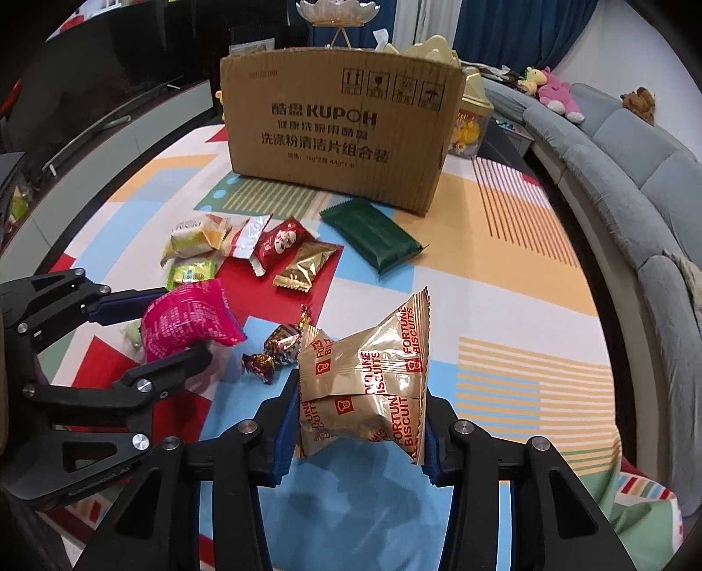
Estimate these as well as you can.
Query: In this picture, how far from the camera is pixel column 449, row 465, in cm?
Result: Maybe 6.4 centimeters.
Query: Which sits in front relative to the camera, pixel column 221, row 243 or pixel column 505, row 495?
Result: The nearer one is pixel column 505, row 495.
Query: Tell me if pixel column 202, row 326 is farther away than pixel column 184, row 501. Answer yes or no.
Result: Yes
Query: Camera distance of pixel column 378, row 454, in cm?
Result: Its depth is about 13.9 centimeters.
